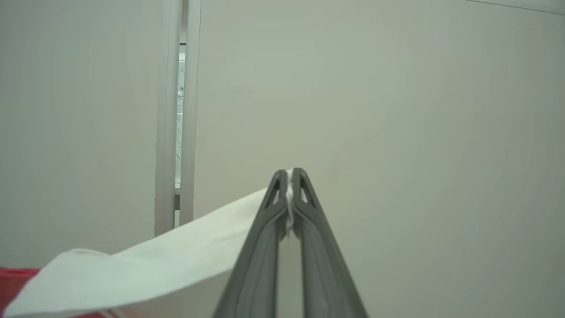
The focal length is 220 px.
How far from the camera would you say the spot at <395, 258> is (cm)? 51.5 cm
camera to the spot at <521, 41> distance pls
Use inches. 22.8 in
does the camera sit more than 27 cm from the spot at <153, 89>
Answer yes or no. yes
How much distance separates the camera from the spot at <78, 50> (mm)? 523 mm
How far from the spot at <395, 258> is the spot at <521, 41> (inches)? 28.2 in
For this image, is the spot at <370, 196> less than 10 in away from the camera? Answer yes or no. no
